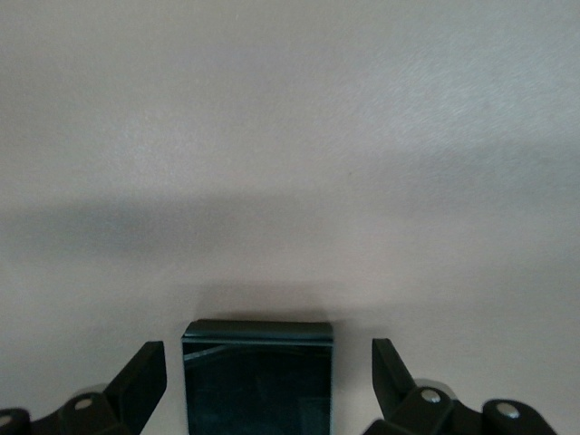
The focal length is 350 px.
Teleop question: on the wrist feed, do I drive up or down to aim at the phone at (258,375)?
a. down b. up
a. down
